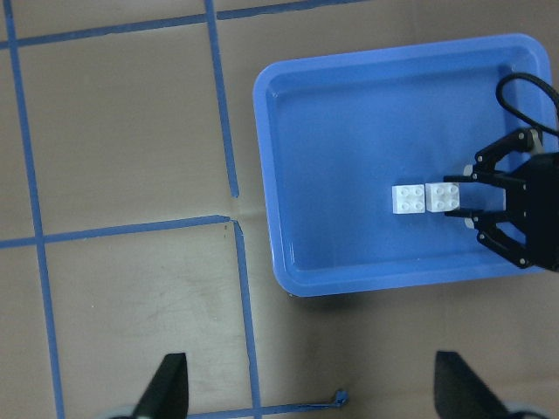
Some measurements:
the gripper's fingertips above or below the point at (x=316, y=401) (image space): above
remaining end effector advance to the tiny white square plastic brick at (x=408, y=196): 31 centimeters
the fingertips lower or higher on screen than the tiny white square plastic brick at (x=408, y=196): lower
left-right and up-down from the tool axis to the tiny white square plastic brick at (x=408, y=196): right 13 centimeters, up 4 centimeters
